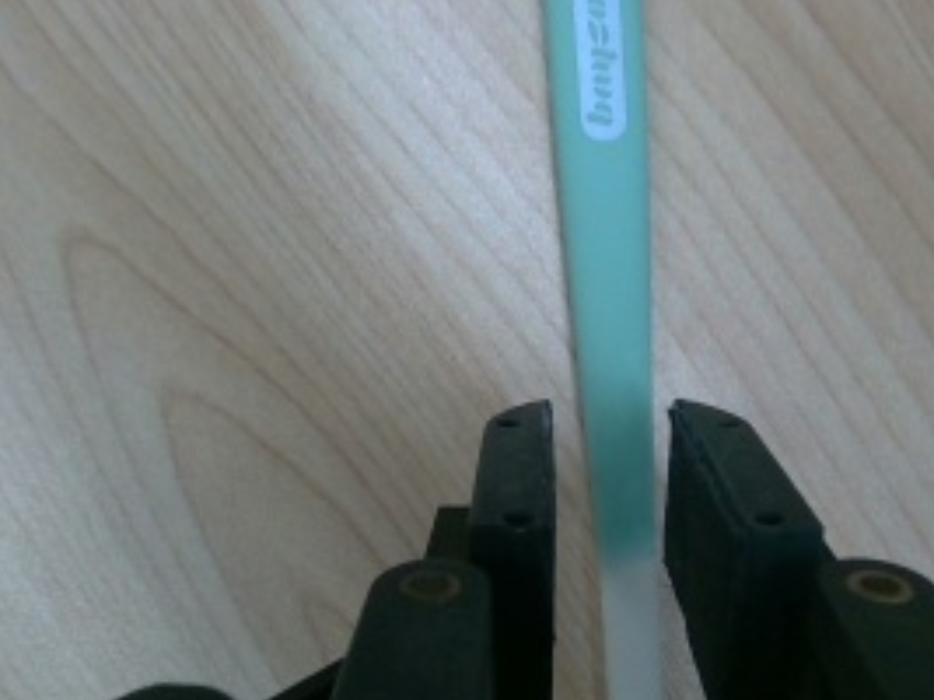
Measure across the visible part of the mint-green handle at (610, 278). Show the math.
True span ≈ 1.2 cm
Edge pixels: (573, 280), (650, 277)
Apparent span = √((650 - 573)² + (280 - 277)²) = 77 px
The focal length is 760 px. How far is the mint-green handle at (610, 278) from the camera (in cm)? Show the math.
Depth = focal length · true span / apparent span = 760 · 1.2 / 77 = 11.8 cm
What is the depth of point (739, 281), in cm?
12.6
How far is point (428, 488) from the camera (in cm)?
12.3
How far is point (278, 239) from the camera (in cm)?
12.1
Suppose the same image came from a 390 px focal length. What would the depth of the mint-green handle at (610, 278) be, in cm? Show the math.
Depth = focal length · true span / apparent span = 390 · 1.2 / 77 = 6.1 cm
